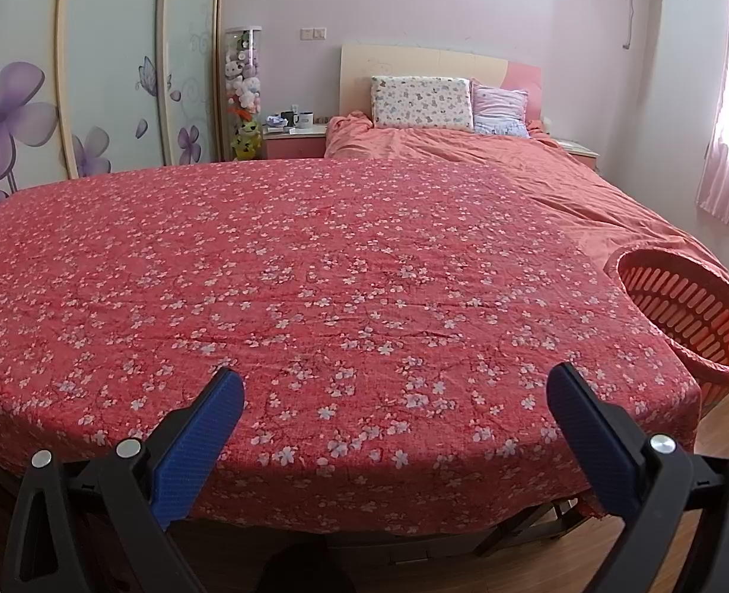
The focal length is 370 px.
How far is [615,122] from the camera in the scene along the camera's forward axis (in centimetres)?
241.6

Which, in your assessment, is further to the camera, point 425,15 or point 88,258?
point 425,15

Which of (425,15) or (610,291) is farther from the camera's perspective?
(425,15)

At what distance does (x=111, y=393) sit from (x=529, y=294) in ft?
1.248

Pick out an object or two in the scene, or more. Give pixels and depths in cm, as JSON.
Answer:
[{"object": "pink nightstand", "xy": [295, 139], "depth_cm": 207.9}]

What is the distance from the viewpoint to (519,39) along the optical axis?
2.034 meters

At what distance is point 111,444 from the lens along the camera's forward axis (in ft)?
0.621

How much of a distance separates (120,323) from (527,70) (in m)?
2.870

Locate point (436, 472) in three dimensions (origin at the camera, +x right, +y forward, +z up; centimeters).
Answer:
(4.3, 20.7, -11.0)

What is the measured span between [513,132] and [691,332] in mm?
2095

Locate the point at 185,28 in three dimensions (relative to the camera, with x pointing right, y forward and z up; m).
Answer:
(-1.041, 1.443, 1.431)

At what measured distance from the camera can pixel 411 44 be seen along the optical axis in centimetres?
207.3

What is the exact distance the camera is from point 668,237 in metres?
1.013

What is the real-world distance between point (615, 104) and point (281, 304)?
3428 mm

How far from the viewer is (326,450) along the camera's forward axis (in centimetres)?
21.1

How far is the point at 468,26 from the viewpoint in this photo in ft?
6.521

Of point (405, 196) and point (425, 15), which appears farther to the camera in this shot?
point (425, 15)

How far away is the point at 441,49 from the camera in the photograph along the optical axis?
6.715 feet
